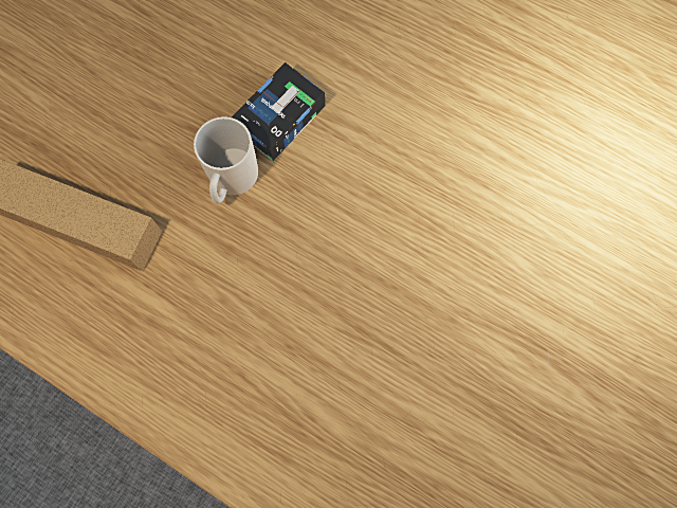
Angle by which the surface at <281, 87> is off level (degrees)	0
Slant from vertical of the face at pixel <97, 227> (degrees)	90
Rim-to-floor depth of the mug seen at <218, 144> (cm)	9
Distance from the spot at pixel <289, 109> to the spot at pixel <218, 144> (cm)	11
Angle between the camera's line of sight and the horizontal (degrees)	74
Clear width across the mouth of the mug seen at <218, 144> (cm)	7
